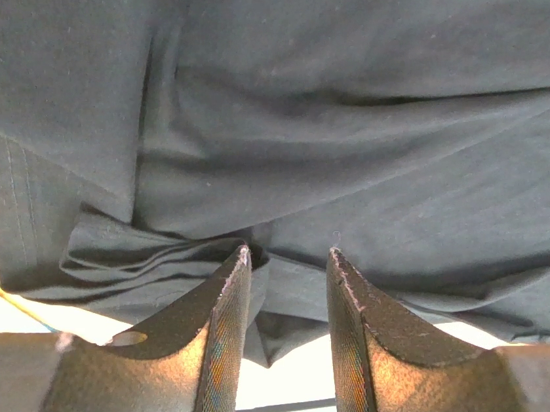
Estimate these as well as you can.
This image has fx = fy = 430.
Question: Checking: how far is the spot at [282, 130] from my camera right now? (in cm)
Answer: Approx. 21.6 centimeters.

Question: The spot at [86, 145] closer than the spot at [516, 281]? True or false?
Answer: True.

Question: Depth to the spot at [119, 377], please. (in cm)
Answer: Approx. 4.2 centimeters.

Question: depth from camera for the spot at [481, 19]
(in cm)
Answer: Approx. 19.4 centimeters.

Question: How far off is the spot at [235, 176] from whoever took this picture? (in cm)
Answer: Approx. 23.0 centimeters.

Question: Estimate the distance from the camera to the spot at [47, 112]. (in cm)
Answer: Approx. 18.2 centimeters.

